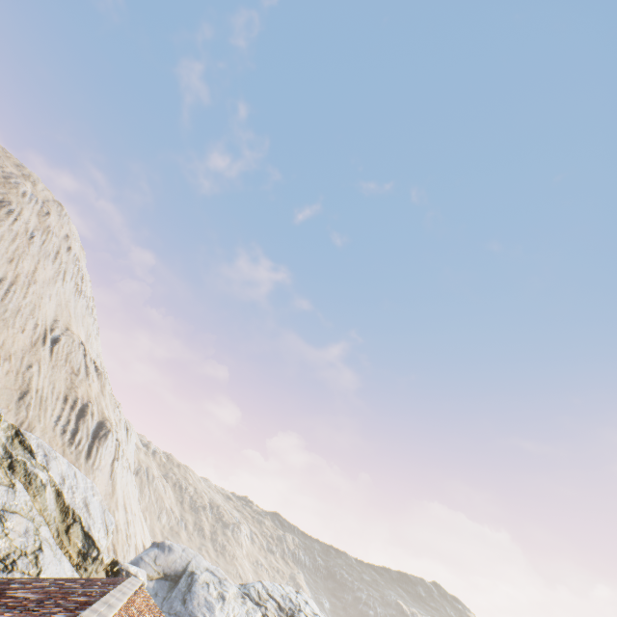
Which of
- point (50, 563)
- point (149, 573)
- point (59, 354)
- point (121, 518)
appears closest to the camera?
point (50, 563)

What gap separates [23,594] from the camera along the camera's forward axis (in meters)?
7.41

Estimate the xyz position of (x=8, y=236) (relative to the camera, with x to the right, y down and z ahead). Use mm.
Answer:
(-43105, -10309, 44281)

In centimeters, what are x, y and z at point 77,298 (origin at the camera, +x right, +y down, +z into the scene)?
(-4626, -203, 6181)

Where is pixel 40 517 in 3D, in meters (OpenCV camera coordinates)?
(-11.69, 9.09, 13.43)

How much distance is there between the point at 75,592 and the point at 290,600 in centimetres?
2698

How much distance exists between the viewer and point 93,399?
44906mm

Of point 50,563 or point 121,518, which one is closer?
point 50,563

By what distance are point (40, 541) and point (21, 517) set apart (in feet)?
4.06

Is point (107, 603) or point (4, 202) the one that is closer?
point (107, 603)

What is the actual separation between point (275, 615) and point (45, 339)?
4314cm

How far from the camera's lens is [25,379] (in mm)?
35062

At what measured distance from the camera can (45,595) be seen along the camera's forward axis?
738 centimetres

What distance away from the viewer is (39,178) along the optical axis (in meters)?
66.6

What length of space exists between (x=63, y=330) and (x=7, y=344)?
1449 cm

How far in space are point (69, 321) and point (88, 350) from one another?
19.7 feet

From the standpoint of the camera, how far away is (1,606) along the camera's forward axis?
238 inches

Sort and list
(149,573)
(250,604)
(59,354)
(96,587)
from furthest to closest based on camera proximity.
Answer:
(59,354)
(250,604)
(149,573)
(96,587)

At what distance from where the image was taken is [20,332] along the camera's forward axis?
38.8 m

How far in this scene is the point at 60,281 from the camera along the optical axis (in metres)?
55.9

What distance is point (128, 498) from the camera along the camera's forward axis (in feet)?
138

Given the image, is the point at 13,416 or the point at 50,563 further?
the point at 13,416

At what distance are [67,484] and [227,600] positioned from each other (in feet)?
41.7
